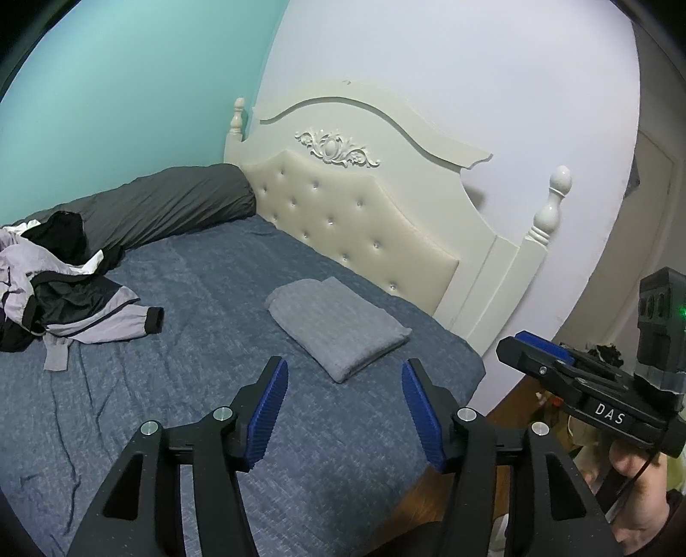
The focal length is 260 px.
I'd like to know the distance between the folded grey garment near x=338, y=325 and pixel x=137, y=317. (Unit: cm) 50 cm.
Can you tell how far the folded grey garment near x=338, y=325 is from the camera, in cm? 59 cm.
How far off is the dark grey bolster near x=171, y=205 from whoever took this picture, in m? 0.78 m.
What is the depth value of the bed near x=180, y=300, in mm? 623 mm.
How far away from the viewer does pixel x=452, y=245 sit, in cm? 65 cm.
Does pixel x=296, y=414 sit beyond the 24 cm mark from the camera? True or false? True.
